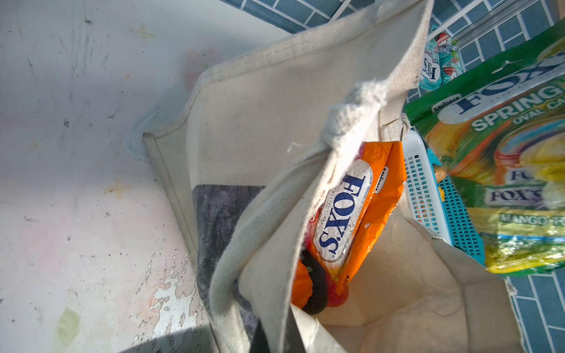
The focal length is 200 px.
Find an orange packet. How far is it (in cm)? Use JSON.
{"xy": [362, 201], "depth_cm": 17.9}
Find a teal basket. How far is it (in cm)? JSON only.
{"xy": [465, 239], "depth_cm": 63.0}
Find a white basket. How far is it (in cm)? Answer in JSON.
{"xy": [426, 205], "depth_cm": 47.7}
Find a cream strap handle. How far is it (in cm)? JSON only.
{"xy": [352, 116], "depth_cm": 6.1}
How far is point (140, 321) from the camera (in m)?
0.229
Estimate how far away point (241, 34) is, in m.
0.395
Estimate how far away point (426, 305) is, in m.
0.199
